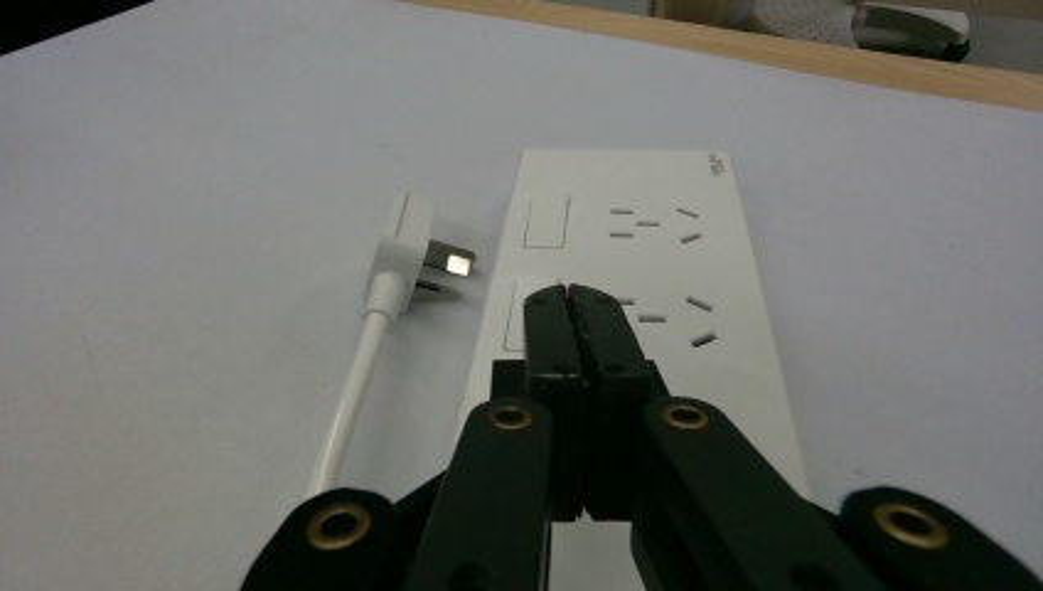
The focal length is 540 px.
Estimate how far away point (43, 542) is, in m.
0.15
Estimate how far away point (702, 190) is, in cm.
19.7
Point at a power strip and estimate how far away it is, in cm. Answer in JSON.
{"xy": [623, 227], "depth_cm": 18.6}
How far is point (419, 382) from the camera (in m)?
0.18
